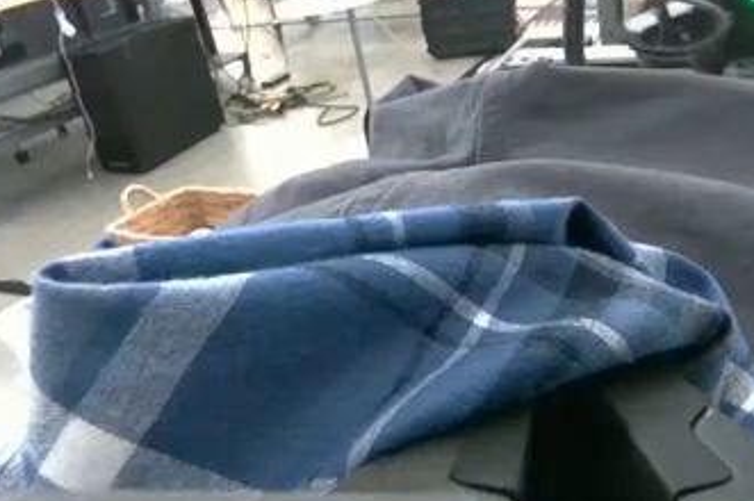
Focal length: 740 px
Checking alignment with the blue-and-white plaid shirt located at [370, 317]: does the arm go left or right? left
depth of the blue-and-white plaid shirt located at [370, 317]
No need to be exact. roughly 0.09 m
